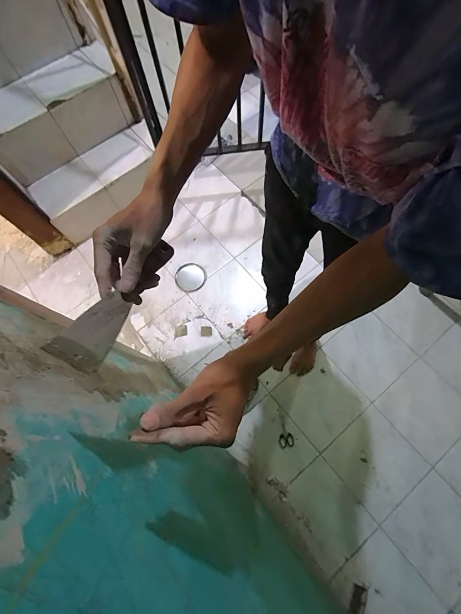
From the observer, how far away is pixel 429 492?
103.9 cm

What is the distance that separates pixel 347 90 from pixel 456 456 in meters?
1.357

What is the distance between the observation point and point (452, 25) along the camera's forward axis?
16.3 cm

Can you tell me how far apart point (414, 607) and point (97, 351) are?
138.6 cm

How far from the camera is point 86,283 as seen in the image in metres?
1.363

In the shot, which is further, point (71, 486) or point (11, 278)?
point (11, 278)

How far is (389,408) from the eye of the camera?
44.54 inches

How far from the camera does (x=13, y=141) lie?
112.6 cm

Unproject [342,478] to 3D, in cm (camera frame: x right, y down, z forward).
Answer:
(42.9, 65.6, 105.8)

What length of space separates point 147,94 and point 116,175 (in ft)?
1.255

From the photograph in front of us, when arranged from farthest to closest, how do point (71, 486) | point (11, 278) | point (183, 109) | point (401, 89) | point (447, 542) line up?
point (11, 278), point (447, 542), point (183, 109), point (71, 486), point (401, 89)

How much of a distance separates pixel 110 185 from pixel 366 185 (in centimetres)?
129.7

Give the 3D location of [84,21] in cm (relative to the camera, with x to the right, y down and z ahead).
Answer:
(-63.8, -124.5, 120.5)

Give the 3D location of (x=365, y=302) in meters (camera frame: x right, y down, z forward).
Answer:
(0.157, -0.006, 0.320)

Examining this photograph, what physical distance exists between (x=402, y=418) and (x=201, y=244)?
3.871 feet

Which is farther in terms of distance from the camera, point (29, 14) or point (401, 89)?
point (29, 14)

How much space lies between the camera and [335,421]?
3.733 ft

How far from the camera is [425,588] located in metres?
0.941

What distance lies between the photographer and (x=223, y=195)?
150.1 centimetres

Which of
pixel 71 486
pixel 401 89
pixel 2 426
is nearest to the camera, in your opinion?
pixel 401 89

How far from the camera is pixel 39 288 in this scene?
136.6 cm

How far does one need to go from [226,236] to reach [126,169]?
1.889ft

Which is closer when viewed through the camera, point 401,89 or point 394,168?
point 401,89
